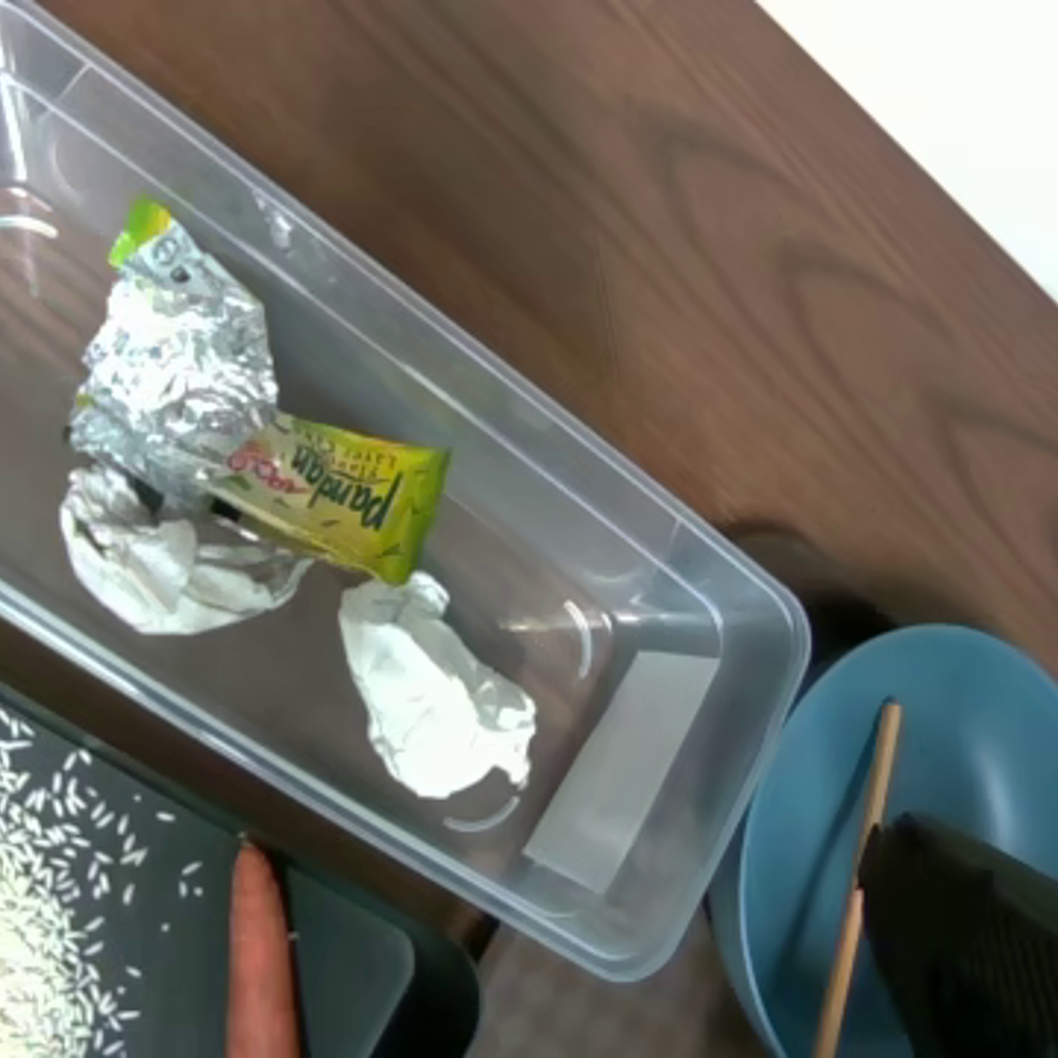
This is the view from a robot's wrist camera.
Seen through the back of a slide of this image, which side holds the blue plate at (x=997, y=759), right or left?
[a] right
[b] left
b
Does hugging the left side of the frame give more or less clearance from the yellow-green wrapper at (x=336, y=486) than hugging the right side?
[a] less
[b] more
a
